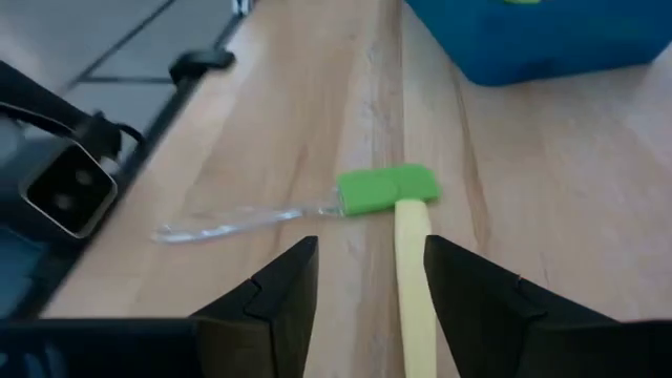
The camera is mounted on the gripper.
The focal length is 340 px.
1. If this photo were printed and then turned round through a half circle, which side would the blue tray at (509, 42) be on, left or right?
Left.
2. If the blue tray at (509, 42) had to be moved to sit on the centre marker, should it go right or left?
Left.
